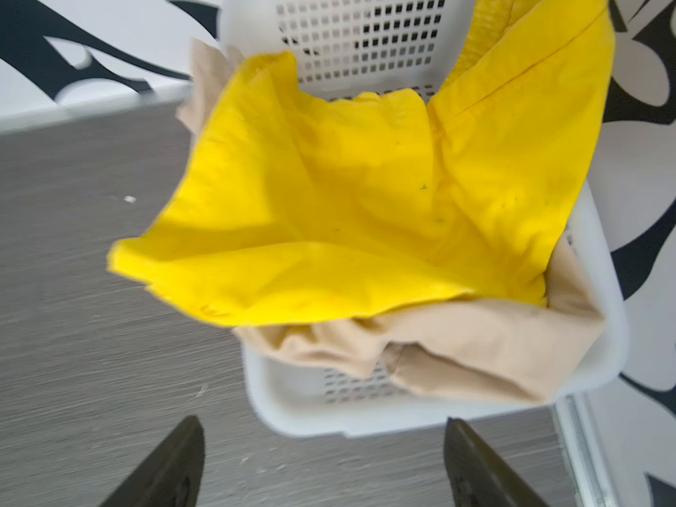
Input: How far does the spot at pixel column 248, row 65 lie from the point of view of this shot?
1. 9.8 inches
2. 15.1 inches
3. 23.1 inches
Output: 1
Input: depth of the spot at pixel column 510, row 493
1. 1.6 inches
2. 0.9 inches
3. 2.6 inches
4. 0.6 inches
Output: 3
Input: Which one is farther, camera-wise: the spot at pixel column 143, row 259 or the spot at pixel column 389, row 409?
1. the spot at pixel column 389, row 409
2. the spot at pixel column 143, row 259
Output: 1
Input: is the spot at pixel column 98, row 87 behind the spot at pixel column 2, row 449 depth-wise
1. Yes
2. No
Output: 1
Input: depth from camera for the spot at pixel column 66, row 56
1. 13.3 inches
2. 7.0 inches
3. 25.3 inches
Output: 1
